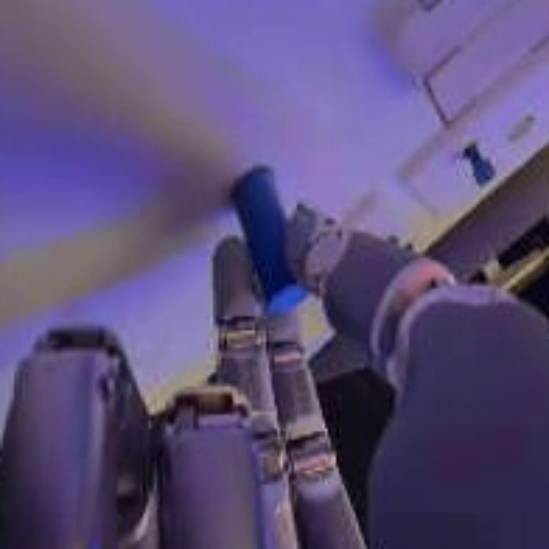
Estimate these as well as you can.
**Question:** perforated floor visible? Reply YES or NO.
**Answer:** NO

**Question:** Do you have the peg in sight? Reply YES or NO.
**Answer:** YES

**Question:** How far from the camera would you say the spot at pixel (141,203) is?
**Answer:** Maybe 12.9cm.

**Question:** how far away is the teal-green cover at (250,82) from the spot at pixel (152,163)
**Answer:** I'd need a view that shows the teal-green cover, and this one doesn't.

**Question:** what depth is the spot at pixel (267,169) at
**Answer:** Approximately 13.5cm.

